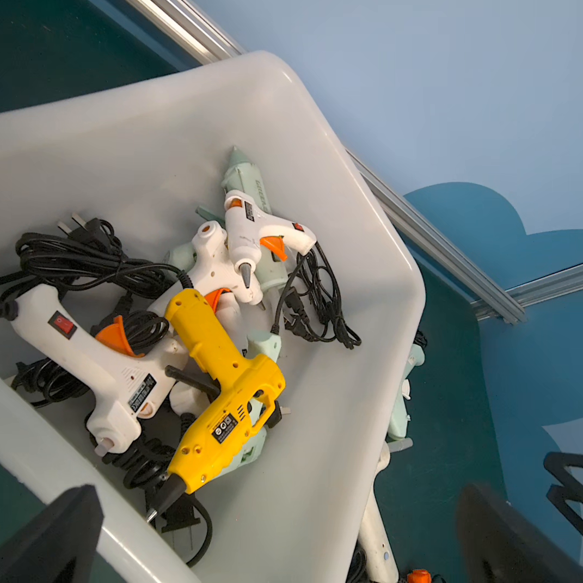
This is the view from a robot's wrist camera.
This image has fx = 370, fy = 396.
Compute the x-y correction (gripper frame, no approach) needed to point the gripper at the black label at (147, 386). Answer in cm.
9 centimetres to the left, then 8 centimetres down.
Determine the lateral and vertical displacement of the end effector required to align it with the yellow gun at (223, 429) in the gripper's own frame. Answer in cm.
4 centimetres to the left, then 10 centimetres down.
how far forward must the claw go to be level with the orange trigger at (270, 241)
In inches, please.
11 inches.
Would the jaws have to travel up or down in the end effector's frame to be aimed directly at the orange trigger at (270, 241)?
Down.
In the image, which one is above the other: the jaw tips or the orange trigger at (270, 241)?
The orange trigger at (270, 241).
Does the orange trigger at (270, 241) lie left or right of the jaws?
Left.
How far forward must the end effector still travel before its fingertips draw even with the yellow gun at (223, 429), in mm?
112 millimetres.
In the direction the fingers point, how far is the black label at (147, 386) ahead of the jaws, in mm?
130 millimetres.
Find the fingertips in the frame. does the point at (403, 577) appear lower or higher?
Lower.
